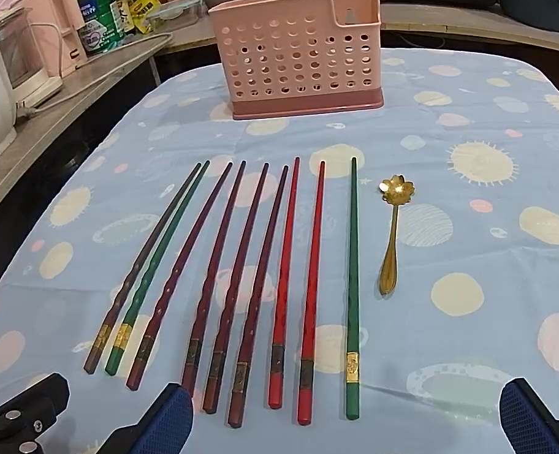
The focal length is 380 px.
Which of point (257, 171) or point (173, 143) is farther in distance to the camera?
point (173, 143)

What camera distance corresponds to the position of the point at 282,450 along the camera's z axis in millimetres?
180

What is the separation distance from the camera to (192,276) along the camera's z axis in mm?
289

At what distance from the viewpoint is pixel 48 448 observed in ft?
0.665

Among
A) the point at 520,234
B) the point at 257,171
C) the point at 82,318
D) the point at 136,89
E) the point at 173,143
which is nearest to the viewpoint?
the point at 520,234

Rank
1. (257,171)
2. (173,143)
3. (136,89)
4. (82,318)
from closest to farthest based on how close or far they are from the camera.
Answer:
(82,318) < (257,171) < (173,143) < (136,89)

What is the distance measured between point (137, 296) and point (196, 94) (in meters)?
0.386

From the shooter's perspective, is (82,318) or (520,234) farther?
(82,318)

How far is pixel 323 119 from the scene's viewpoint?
42.1 centimetres

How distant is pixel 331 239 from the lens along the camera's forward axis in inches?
11.25

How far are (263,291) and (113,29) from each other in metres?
0.938

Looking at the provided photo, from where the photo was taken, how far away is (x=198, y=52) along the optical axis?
0.804m

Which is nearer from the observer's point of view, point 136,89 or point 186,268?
point 186,268

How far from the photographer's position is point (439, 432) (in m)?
0.166

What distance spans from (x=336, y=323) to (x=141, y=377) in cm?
13.8

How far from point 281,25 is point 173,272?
0.912 feet

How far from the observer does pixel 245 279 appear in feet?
0.896

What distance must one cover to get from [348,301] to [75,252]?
280 mm

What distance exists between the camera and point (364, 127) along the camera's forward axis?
0.393 metres

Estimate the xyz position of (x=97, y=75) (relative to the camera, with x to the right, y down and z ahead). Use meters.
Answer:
(-0.353, -0.292, 0.621)

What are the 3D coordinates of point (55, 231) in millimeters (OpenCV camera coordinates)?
(-263, -5, 388)

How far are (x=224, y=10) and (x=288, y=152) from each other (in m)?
0.182

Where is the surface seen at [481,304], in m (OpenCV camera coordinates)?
(0.129, 0.048, 0.215)
